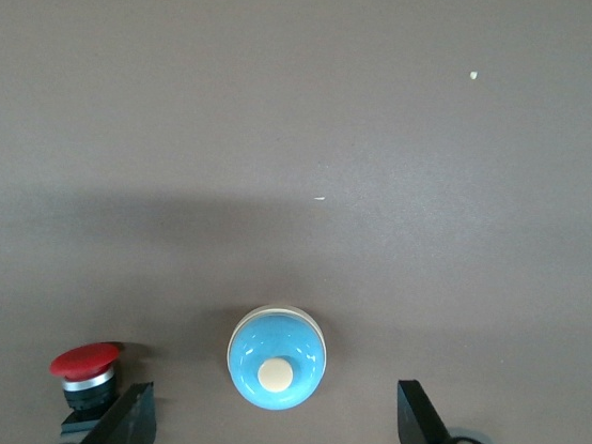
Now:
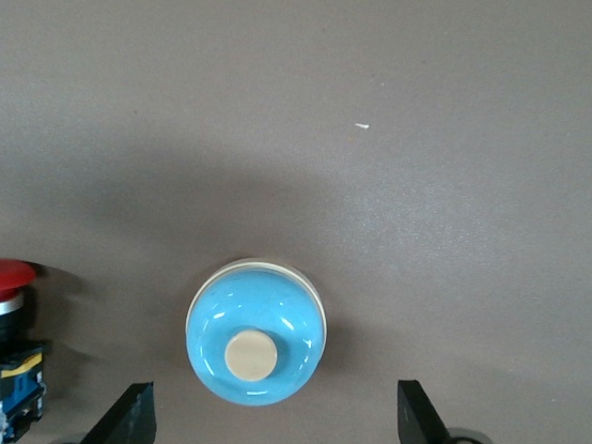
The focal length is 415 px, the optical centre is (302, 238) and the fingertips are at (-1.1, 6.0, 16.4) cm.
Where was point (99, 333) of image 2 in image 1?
[169, 381]
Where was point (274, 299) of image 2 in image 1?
[283, 333]
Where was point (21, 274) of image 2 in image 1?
[109, 352]
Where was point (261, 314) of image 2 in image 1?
[276, 345]
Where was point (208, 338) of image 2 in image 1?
[245, 369]
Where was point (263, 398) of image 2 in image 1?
[291, 402]
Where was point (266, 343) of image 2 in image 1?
[284, 365]
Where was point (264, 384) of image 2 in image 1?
[289, 392]
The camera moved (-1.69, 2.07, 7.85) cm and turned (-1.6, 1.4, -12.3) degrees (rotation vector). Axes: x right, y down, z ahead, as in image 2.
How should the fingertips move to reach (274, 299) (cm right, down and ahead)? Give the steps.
Match in image 1: (283, 333)
Lens distortion: small
Without the rotation = (283, 333) rotated by (1.6, -1.4, 12.3) degrees = (255, 314)
Disparity in x = 255 − 274 = -19 px
Pixels from centre = 255 − 302 = -47 px
Depth = (focal length × move right − pixels from centre × move ahead) ÷ disparity = (415 × (-1.69) − (-47) × 7.85) ÷ (-19) = (-701.35 − (-368.95)) ÷ (-19) = -332.4 ÷ (-19) = 17.5 cm
Right of the camera = (x − centre x) × depth ÷ focal length = (274 − 302) × 17.5 ÷ 415 = -1.2 cm
Down from the camera = (y − centre y) × depth ÷ focal length = (299 − 238) × 17.5 ÷ 415 = 2.6 cm
From the fingertips = (right, down, depth) − fingertips = (-1.2, 2.6, 17.5) − (-1.1, 6.0, 16.4) = (-0.1, -3.4, 1.1) cm
Is that point where the fingertips would close? no
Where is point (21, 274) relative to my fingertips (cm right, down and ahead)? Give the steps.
Match in image 1: (109, 352)
Lens distortion: small
Without the rotation = (109, 352) rotated by (1.6, -1.4, 12.3) degrees = (79, 296)
Disparity in x = 79 − 21 = 58 px
Pixels from centre = 79 − 302 = -223 px
Depth = (focal length × move right − pixels from centre × move ahead) ÷ disparity = (415 × (-1.69) − (-223) × 7.85) ÷ 58 = (-701.35 − (-1750.55)) ÷ 58 = 1049.2 ÷ 58 = 18.1 cm
Right of the camera = (x − centre x) × depth ÷ focal length = (21 − 302) × 18.1 ÷ 415 = -12.3 cm
Down from the camera = (y − centre y) × depth ÷ focal length = (274 − 238) × 18.1 ÷ 415 = 1.6 cm
From the fingertips = (right, down, depth) − fingertips = (-12.3, 1.6, 18.1) − (-1.1, 6.0, 16.4) = (-11.2, -4.4, 1.7) cm
Is that point where the fingertips would close? no
